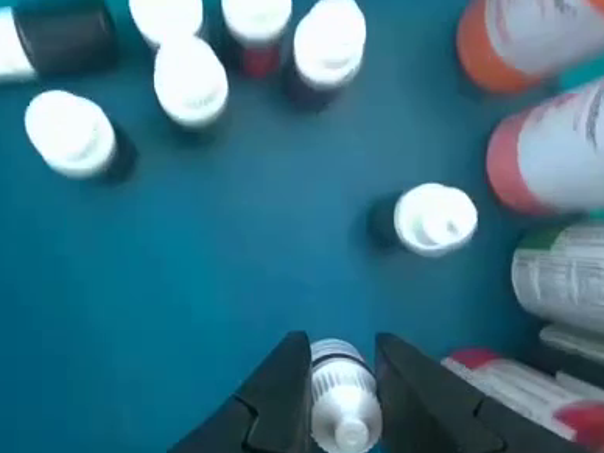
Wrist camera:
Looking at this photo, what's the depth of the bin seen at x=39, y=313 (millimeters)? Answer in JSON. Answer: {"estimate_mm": 160}
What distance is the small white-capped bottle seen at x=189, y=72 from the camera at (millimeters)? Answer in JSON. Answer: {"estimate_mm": 121}
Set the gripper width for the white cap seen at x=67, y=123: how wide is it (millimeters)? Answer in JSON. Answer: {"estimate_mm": 18}
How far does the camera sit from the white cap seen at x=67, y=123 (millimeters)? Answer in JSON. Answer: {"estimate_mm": 116}
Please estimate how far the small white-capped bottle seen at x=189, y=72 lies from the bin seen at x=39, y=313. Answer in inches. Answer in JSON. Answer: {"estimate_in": 3.6}
